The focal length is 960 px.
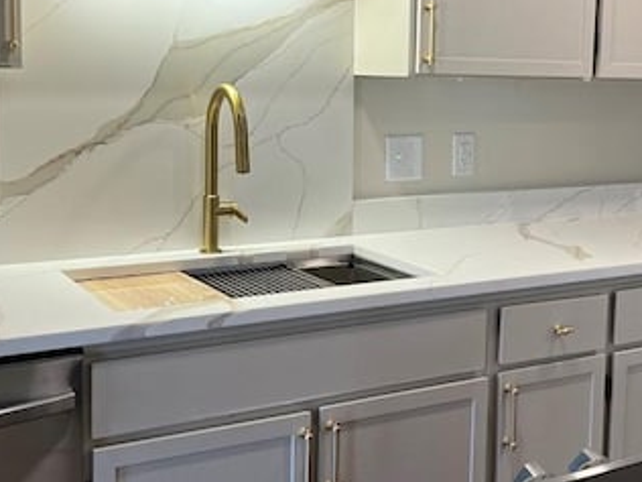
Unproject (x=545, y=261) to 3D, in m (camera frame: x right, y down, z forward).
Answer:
(0.55, 0.05, 2.35)

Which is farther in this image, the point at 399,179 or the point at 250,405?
the point at 399,179

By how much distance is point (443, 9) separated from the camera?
2.36 meters

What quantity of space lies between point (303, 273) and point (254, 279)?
5.7 inches

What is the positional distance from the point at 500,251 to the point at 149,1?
3.52 feet

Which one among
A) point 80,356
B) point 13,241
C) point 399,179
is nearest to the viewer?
point 80,356

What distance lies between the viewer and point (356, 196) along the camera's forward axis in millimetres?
2689

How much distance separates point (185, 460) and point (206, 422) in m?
0.08

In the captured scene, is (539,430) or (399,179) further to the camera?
(399,179)

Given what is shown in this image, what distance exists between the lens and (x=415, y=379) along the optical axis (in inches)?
83.8

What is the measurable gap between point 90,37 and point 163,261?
55cm

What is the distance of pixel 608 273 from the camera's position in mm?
2327

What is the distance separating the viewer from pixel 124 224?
236cm

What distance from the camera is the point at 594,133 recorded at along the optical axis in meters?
3.10

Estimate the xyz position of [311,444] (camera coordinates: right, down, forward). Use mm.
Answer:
(-16, 413, 2022)

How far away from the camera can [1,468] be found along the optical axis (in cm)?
173

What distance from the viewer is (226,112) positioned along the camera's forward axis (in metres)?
2.44

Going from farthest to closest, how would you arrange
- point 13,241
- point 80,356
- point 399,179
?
1. point 399,179
2. point 13,241
3. point 80,356

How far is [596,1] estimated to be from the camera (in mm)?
2597

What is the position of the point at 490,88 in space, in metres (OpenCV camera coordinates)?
(0.51, -0.46, 2.87)

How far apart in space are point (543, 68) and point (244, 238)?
0.91 metres

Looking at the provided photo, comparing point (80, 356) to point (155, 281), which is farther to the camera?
point (155, 281)

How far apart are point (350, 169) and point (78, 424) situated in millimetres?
1101
